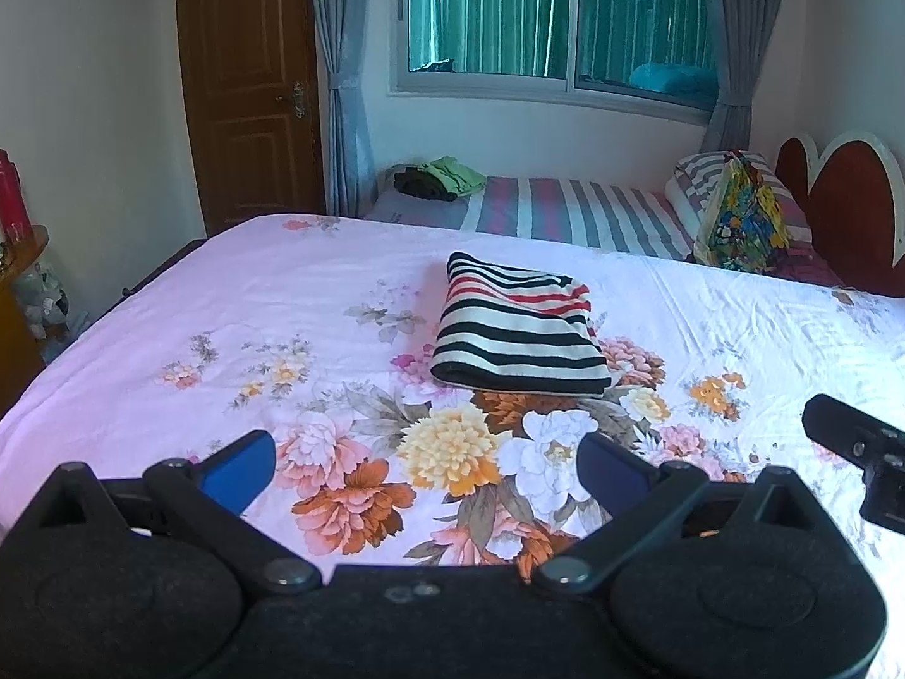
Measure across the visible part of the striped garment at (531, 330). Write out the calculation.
Physical size ≈ 19.6 cm
Edge pixels: (441, 316), (594, 340)
Apparent size = sqrt((594 - 441)^2 + (340 - 316)^2) = 155 px
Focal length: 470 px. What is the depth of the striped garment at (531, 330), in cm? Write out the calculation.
Distance from the camera = focal length * physical size / apparent size = 470 * 19.6 / 155 = 59.4 cm
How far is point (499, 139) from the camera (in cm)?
208.2
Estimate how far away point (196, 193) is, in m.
2.56
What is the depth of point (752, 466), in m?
0.44
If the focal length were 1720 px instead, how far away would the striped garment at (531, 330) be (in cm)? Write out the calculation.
Distance from the camera = focal length * physical size / apparent size = 1720 * 19.6 / 155 = 217.5 cm
